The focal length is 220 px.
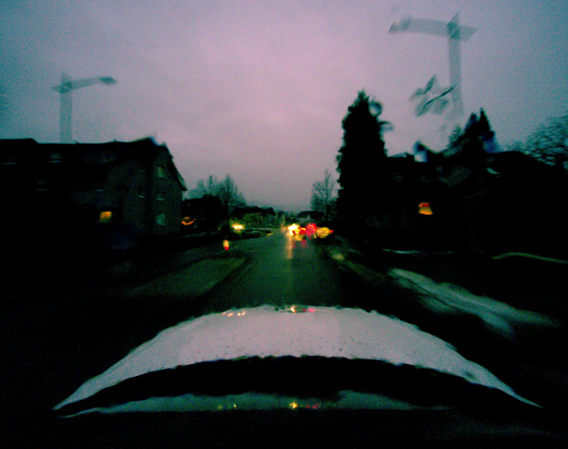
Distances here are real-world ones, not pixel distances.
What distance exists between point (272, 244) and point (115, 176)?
1587 cm

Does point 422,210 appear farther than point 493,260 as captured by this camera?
Yes

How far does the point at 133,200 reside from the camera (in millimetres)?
22203

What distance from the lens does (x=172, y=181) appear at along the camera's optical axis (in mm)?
29460

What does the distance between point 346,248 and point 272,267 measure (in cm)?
651

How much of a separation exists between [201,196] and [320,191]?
14661mm

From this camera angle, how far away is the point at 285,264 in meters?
8.30

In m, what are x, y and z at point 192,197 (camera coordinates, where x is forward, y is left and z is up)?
(25.10, 10.40, 3.03)

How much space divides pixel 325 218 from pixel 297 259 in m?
9.48

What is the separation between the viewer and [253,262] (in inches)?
343

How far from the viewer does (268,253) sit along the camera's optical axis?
1158cm

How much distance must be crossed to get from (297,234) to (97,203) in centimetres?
1957

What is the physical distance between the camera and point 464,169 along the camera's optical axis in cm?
1827

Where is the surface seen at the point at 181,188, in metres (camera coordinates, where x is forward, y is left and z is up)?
(31.94, 14.82, 5.22)

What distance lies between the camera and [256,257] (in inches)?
395

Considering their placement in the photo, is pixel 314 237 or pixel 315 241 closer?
pixel 315 241

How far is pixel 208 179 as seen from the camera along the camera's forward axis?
25.4m

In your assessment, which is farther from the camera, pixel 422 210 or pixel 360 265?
pixel 422 210

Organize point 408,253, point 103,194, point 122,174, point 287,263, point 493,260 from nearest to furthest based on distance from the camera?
1. point 493,260
2. point 287,263
3. point 408,253
4. point 103,194
5. point 122,174

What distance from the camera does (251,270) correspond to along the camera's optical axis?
7.33 metres

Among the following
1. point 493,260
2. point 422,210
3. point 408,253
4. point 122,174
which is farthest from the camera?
point 122,174

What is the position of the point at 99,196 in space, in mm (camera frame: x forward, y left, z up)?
(19132, 15974, 2409)

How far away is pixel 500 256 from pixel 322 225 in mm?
15559
